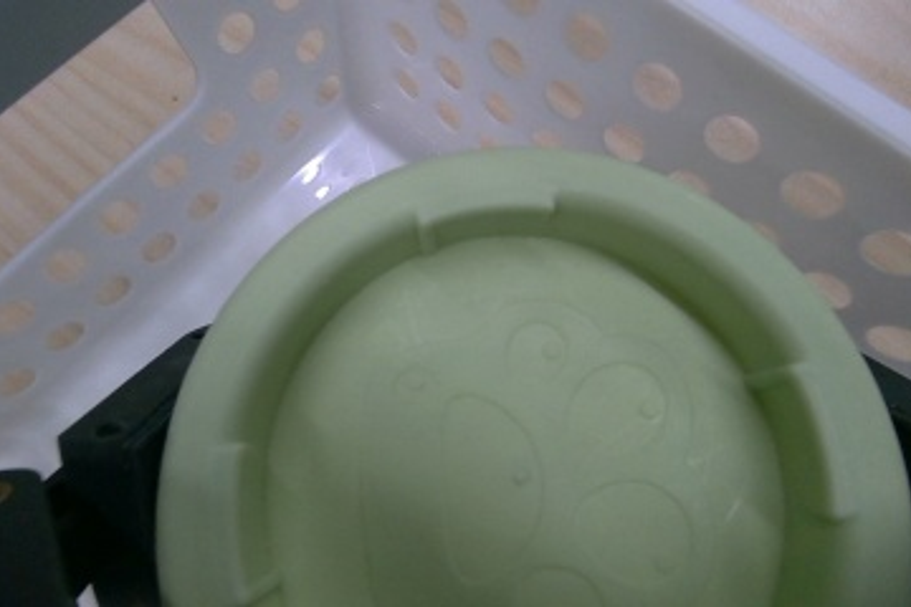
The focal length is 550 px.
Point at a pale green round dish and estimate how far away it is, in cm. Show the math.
Position in the image: (530, 405)
Edges: (185, 379), (869, 379)
Apparent size = 869 − 185 = 684 px
Real size ≈ 7.7 cm
Depth = focal length × real size / apparent size = 550 × 7.7 / 684 = 6.2 cm
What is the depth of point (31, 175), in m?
0.148
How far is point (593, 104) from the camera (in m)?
0.098
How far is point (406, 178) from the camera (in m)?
0.064
